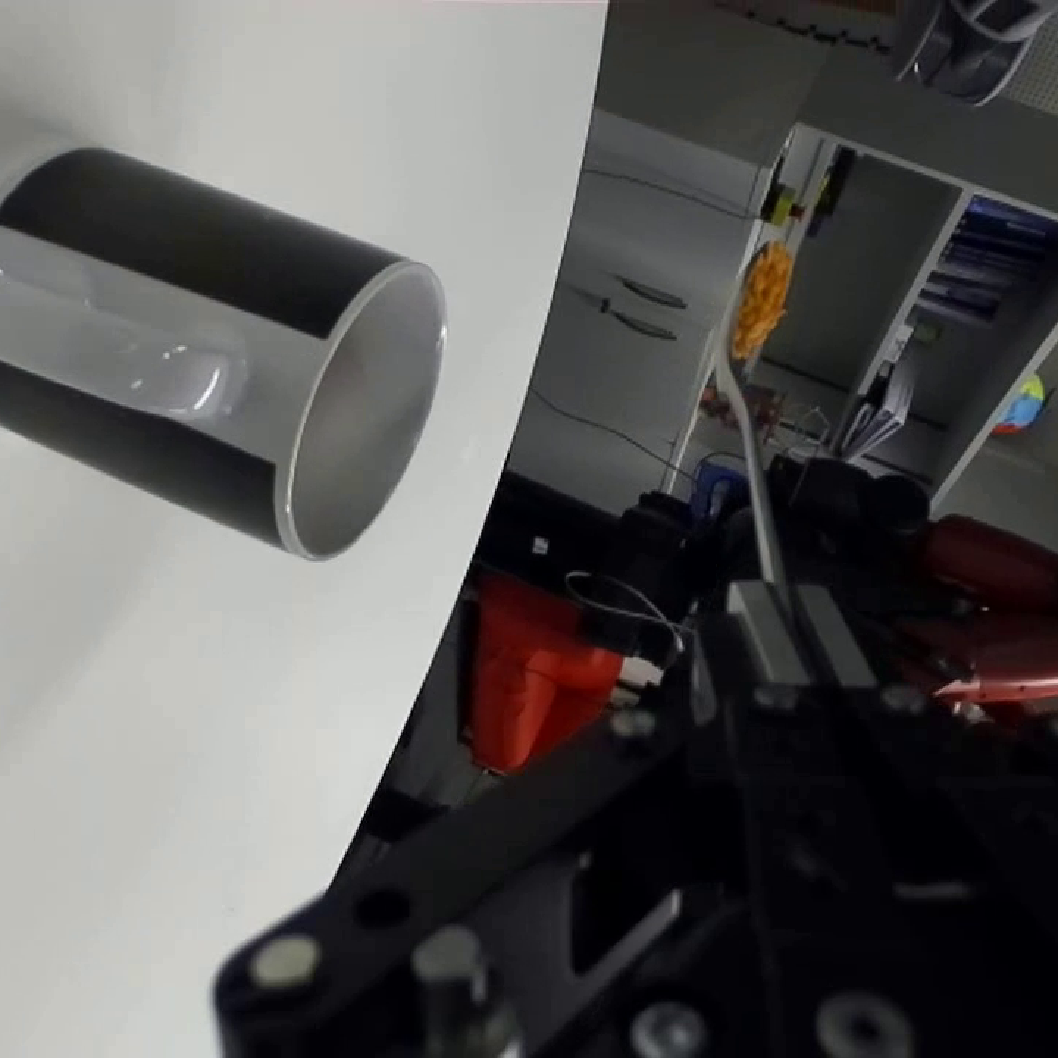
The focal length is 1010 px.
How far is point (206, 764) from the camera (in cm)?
51.2
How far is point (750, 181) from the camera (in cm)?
216.4
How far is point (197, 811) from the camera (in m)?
0.523
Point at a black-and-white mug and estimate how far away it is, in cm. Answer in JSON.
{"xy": [196, 340], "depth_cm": 21.7}
